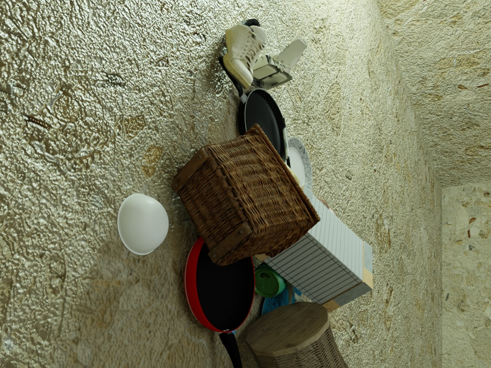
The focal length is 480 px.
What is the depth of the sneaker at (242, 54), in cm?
115.1
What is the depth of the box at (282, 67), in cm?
126.8
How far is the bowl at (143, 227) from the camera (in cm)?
85.0
